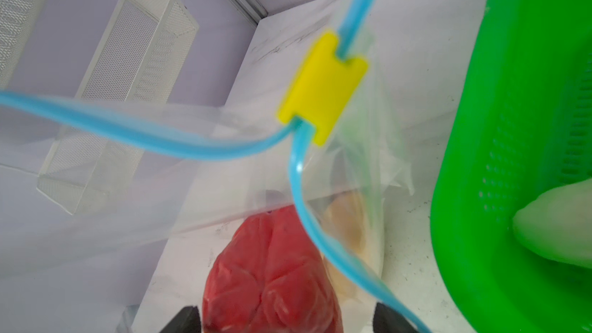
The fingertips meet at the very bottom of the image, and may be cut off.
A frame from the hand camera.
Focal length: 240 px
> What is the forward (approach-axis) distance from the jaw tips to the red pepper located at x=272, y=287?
0.3 inches
